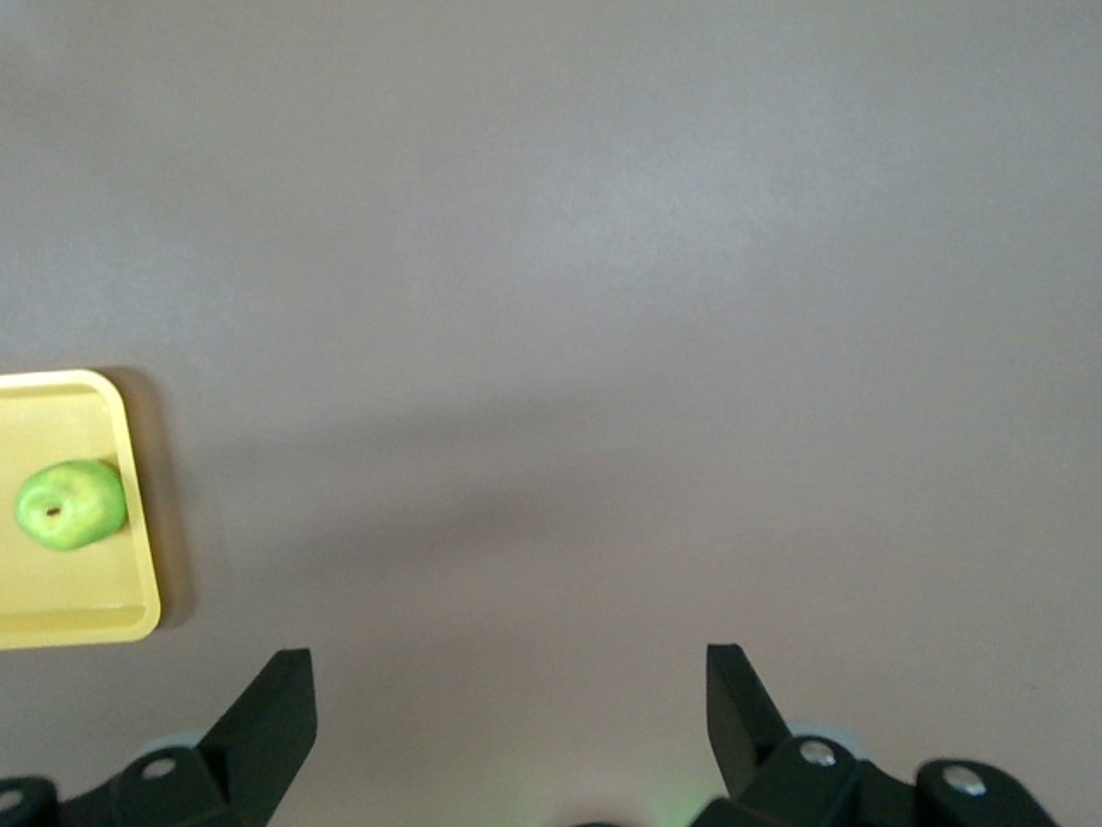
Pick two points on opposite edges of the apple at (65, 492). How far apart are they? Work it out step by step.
Physical size: about 7.9 cm
Opposite edges: (56, 463), (83, 547)
Apparent size = sqrt((83 - 56)^2 + (547 - 463)^2) = 88 px
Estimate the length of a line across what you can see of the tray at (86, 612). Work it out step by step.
Physical size: about 26.9 cm
Opposite edges: (81, 371), (81, 643)
Apparent size = 643 - 371 = 272 px
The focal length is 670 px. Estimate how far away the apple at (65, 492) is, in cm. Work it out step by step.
Distance from the camera = focal length * physical size / apparent size = 670 * 7.9 / 88 = 60.1 cm
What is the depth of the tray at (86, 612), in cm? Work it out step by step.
Distance from the camera = focal length * physical size / apparent size = 670 * 26.9 / 272 = 66.3 cm
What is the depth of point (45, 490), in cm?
58.8
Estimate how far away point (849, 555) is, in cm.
63.3
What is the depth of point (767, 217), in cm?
58.1
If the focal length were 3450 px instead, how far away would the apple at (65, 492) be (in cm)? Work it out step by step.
Distance from the camera = focal length * physical size / apparent size = 3450 * 7.9 / 88 = 309.7 cm
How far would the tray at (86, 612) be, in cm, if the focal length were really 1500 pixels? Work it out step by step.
Distance from the camera = focal length * physical size / apparent size = 1500 * 26.9 / 272 = 148.3 cm
